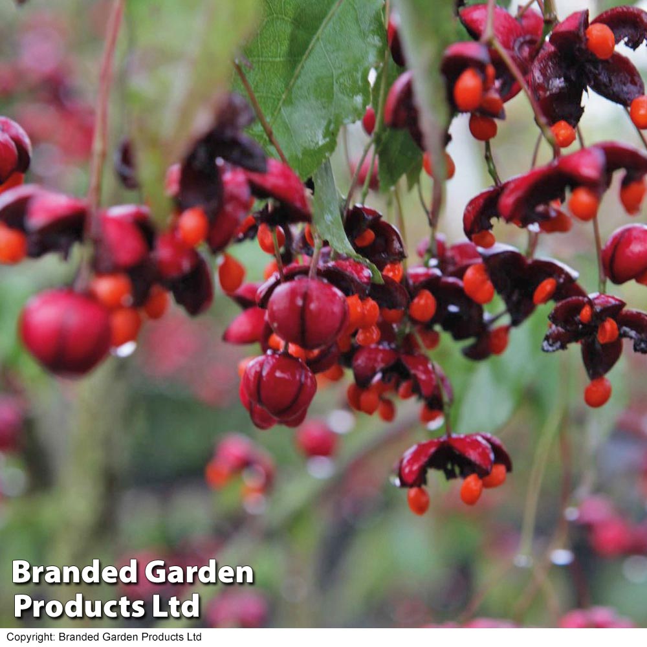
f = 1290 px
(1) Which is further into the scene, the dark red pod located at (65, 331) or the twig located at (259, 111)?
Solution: twig
